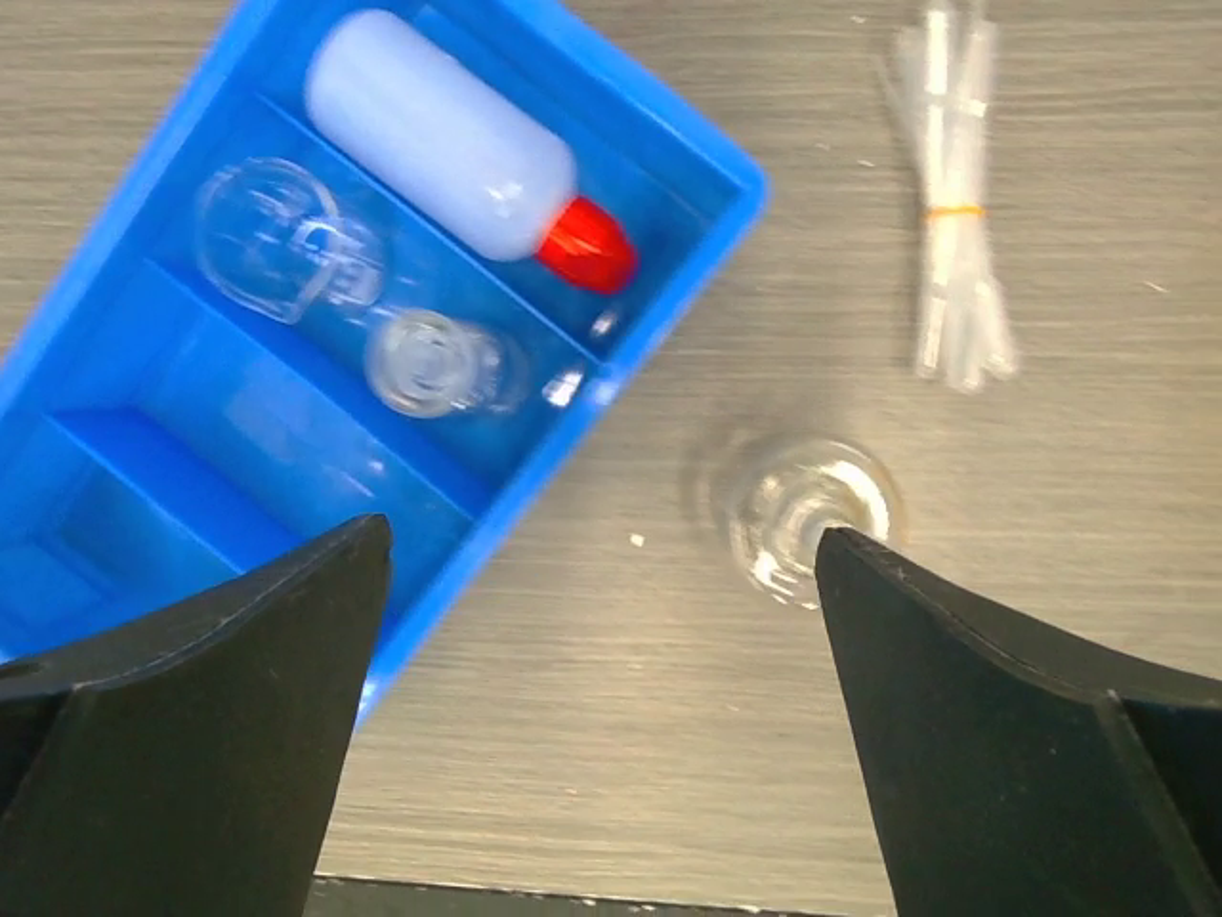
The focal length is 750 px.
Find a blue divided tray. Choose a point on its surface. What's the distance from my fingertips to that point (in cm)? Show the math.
Where the fingertips would meet: at (599, 548), depth ≈ 14.9 cm
Blue divided tray: at (188, 434), depth ≈ 37.4 cm
Forward = object depth - fingertip depth = 37.4 - 14.9 = 22.5 cm
Right of the fingertips ≈ -21.2 cm
Down from the fingertips ≈ -3.0 cm
Straight-line distance = √(forward² + right² + down²) = √(22.5² + (-21.2)² + (-3.0)²) = 31.1 cm
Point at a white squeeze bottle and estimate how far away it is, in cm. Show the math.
Pixel: (392, 100)
Edge pixels: (321, 47), (629, 279)
Size in pixels = √((629 - 321)² + (279 - 47)²) = 386 px
Real size ≈ 15.4 cm
Distance from the camera = focal length · real size / size in pixels = 750 · 15.4 / 386 = 29.9 cm
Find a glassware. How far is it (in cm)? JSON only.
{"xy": [281, 247], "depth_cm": 36.1}
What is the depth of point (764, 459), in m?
0.358
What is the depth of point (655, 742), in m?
0.376
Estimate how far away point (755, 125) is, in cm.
34.5
